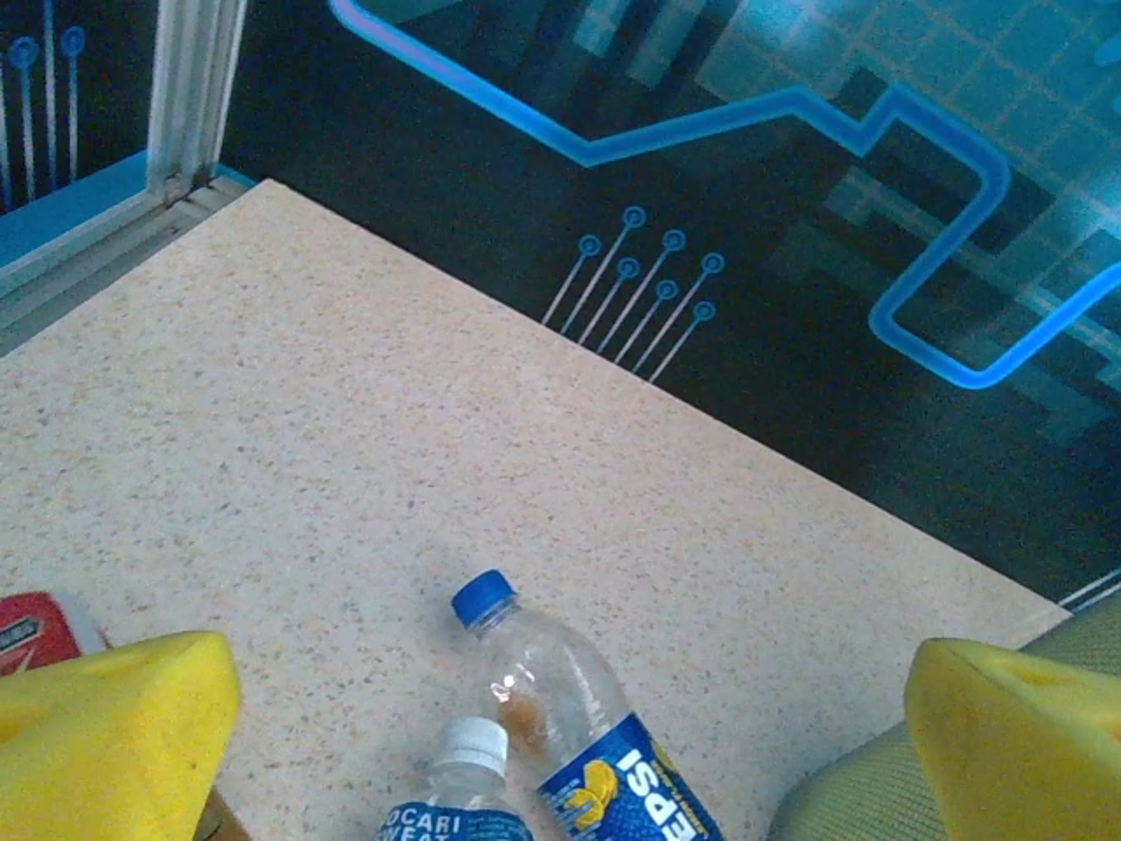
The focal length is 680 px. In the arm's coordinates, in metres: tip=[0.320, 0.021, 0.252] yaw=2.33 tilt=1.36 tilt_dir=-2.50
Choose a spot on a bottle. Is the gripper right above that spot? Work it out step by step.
Bottle: at (608, 780)
Where the gripper would land: below the picture
Gap right in the picture ~ 0.117 m
Gap up in the picture ~ 0.071 m
Picture right, in the arm's axes = (cos(yaw), sin(yaw)) = (cos(2.33), sin(2.33)) = (-0.688, 0.725)
Picture up, in the arm's axes = (-sin(yaw), cos(yaw)) = (-0.725, -0.688)
Move = gap right * picture right + gap up * picture up = 0.117 * (-0.688, 0.725) + 0.071 * (-0.725, -0.688) = (-0.132, 0.036) m
New position = tip + move = (0.320, 0.021) + (-0.132, 0.036) = (0.188, 0.057) m
Length of the move = sqrt((-0.132)**2 + 0.036**2) = 0.137 m
Lined up (within 0.02 m)? 0.137 >= 0.02, so no
